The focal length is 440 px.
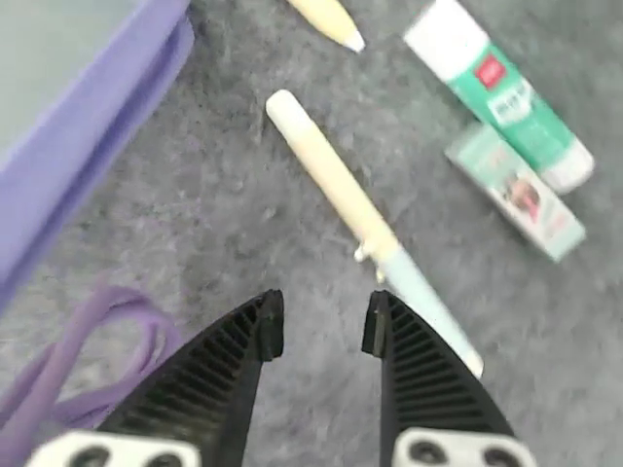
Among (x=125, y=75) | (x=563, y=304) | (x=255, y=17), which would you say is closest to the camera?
(x=125, y=75)

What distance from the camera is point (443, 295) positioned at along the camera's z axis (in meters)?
0.181

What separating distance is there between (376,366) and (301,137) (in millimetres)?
100

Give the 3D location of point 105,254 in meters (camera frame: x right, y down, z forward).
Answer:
(-0.081, 0.008, 0.167)

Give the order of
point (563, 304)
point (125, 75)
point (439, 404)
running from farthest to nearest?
1. point (563, 304)
2. point (125, 75)
3. point (439, 404)

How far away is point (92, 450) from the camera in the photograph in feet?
0.227

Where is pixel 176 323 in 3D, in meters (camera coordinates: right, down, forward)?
(-0.057, 0.036, 0.176)

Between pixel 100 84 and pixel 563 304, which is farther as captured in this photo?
pixel 563 304

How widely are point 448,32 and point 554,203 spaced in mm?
71

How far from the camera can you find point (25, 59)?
0.488ft

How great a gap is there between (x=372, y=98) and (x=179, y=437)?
127 millimetres

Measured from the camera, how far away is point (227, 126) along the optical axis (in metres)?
0.159

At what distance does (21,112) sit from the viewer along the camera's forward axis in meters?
0.153

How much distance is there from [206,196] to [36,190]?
0.077 m

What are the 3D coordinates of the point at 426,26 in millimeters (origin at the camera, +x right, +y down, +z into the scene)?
(35, -67, 143)

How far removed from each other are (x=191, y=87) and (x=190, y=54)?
1.1 cm

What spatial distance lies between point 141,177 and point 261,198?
0.144 feet

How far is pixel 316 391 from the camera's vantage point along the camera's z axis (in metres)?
0.188

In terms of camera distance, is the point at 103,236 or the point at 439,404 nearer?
the point at 439,404

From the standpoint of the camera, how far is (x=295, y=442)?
0.633 feet

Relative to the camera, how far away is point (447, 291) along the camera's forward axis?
18.1cm

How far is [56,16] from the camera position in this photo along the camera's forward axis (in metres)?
0.146

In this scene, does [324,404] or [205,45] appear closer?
[205,45]
